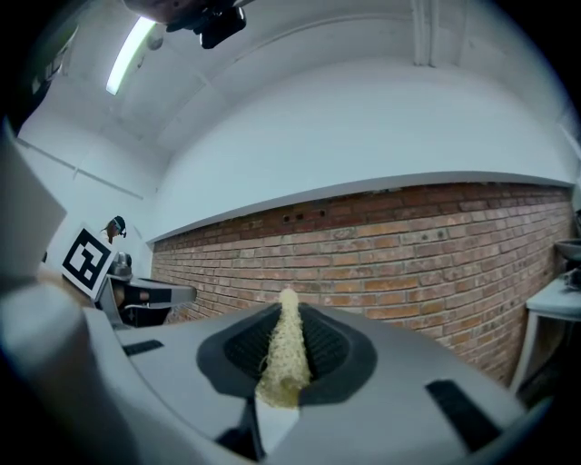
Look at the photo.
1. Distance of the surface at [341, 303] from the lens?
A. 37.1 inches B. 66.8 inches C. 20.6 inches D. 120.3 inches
C
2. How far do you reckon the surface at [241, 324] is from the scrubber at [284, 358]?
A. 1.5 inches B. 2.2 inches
A
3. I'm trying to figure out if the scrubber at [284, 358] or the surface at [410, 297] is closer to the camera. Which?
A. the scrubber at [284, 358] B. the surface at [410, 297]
A
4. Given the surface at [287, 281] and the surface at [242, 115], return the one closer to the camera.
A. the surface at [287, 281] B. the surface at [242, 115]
A
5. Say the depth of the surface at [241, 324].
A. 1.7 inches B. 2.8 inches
B
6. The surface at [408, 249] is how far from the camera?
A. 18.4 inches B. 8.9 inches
A
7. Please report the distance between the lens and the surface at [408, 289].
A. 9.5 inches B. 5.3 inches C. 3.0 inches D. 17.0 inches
D
